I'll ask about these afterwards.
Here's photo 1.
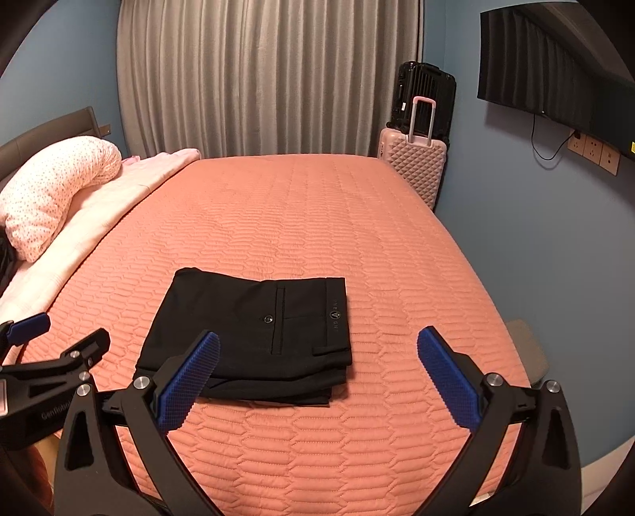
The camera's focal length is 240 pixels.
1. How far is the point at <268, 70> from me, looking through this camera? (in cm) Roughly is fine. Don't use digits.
one hundred twenty-nine centimetres
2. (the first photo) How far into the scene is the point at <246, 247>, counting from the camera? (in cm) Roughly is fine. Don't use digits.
fifty-seven centimetres
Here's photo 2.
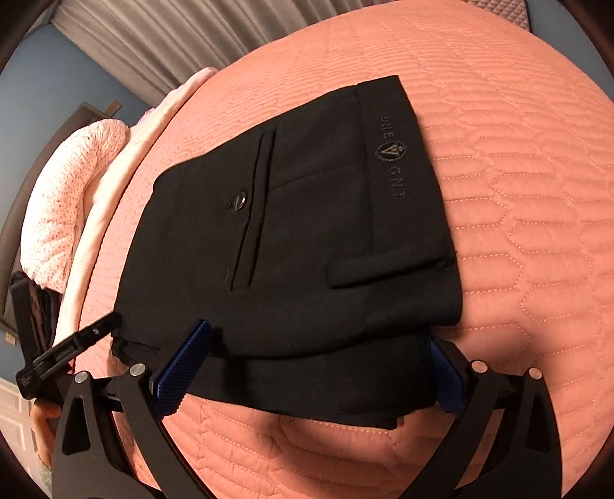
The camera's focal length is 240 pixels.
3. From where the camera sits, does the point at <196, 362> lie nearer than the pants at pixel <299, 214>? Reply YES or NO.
YES
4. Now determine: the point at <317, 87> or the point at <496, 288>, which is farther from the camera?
the point at <317, 87>
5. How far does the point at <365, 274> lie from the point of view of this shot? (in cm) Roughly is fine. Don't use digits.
nine centimetres
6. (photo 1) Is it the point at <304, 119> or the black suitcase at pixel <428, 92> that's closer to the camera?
the black suitcase at pixel <428, 92>
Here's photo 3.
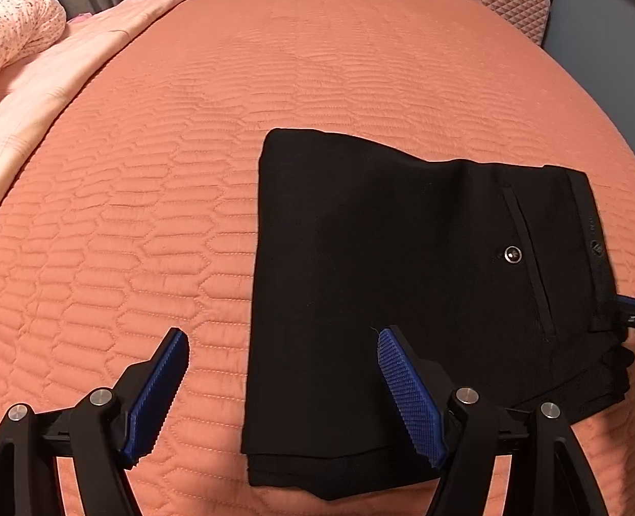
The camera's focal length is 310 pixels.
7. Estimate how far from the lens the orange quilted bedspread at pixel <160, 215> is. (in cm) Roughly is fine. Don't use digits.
twenty-seven centimetres
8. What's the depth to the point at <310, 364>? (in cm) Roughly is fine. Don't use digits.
eighteen centimetres
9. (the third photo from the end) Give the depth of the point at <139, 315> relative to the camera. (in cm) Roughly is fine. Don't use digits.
thirty-eight centimetres
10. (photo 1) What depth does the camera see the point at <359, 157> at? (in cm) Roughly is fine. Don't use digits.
one hundred twenty-six centimetres
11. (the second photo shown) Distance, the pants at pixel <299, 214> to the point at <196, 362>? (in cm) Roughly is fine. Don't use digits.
nine centimetres
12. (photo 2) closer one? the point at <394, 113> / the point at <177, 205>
the point at <394, 113>
